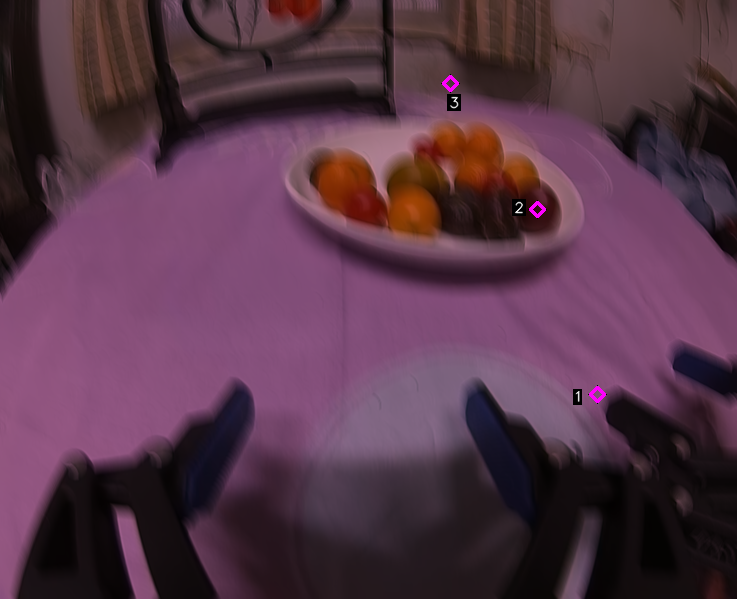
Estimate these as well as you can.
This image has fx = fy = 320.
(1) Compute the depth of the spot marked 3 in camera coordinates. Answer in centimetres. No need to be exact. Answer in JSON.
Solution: {"estimate_cm": 89}
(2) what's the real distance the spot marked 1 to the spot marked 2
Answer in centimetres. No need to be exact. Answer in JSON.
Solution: {"estimate_cm": 13}
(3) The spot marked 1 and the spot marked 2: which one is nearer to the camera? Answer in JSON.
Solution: {"estimate": "spot marked 1"}
